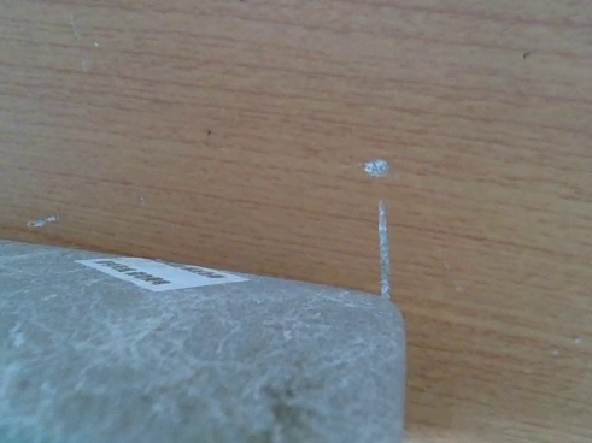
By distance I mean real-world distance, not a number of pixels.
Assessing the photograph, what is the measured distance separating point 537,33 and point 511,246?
0.042 metres

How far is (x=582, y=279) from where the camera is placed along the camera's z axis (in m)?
0.095

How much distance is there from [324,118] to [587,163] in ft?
0.171

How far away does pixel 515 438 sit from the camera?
0.322 feet

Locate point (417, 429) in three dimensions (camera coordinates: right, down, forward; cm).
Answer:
(2.6, 4.5, 10.3)

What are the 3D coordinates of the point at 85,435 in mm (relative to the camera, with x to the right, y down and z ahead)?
(-19, 20, 41)

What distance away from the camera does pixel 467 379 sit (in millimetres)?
100

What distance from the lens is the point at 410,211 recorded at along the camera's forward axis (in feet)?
0.334

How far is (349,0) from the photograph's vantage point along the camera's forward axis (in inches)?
4.07

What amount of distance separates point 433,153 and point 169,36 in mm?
68

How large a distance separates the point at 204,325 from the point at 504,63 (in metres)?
0.077

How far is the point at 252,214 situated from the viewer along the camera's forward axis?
110 millimetres

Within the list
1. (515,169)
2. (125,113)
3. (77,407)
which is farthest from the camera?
(125,113)

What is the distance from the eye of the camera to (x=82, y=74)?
0.393 feet

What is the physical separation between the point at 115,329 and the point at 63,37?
0.311ft

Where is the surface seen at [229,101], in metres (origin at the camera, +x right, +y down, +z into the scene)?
(-0.016, -0.028, 0.110)

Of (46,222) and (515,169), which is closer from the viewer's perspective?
(515,169)

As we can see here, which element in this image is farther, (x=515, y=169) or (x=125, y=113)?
(x=125, y=113)

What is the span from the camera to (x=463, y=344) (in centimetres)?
10.0

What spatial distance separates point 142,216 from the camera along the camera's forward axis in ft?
0.383

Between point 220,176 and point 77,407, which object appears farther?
point 220,176

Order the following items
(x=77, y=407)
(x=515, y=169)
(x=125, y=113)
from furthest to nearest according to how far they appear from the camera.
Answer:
(x=125, y=113), (x=515, y=169), (x=77, y=407)

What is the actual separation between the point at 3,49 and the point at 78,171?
42mm
